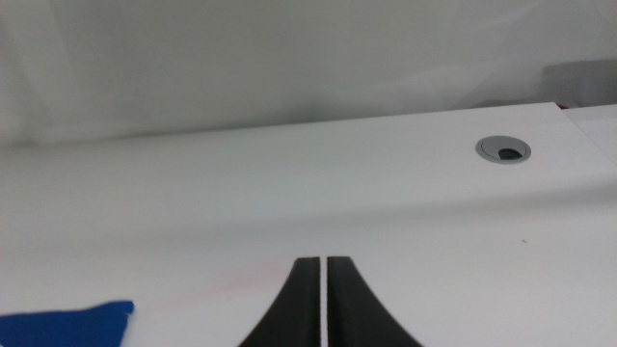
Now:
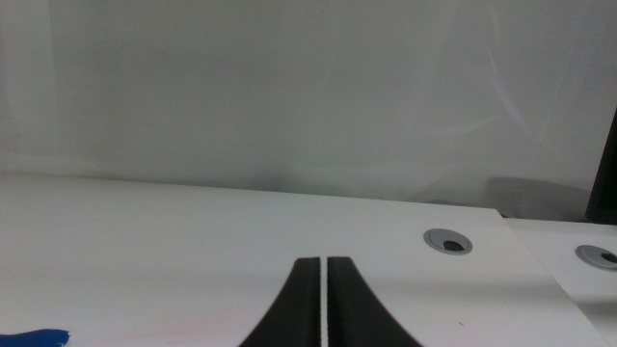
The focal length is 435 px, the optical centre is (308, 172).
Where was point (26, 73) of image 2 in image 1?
[36, 44]
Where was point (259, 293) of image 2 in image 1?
[308, 236]
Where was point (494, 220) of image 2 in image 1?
[552, 115]
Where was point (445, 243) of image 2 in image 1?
[500, 152]
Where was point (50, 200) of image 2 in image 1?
[93, 168]
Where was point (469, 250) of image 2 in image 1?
[528, 155]
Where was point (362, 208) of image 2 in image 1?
[405, 126]
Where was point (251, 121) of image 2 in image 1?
[272, 52]
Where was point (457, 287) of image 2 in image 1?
[516, 201]
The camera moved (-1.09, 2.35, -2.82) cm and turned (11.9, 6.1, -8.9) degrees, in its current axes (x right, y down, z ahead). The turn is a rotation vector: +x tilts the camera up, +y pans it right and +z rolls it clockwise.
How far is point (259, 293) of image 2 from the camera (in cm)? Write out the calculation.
Match in image 1: (308, 236)
Lens distortion: small
With the camera's turn undone = (308, 236) rotated by (-11.9, -6.1, 8.9) degrees = (242, 329)
Disparity in y = 329 - 293 = 36 px
Pixels from centre = 329 - 172 = 157 px
Depth = (focal length · move down - pixels from centre · move ahead) / disparity = (435 · 2.35 - 157 · (-2.82)) / 36 = (1022.25 - (-442.74)) / 36 = 1464.99 / 36 = 40.7 cm
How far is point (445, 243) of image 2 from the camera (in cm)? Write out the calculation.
Match in image 1: (500, 152)
Lens distortion: small
With the camera's turn undone = (500, 152) rotated by (-11.9, -6.1, 8.9) degrees = (444, 268)
Disparity in y = 268 - 243 = 25 px
Pixels from centre = 268 - 172 = 96 px
Depth = (focal length · move down - pixels from centre · move ahead) / disparity = (435 · 2.35 - 96 · (-2.82)) / 25 = (1022.25 - (-270.72)) / 25 = 1292.97 / 25 = 51.7 cm
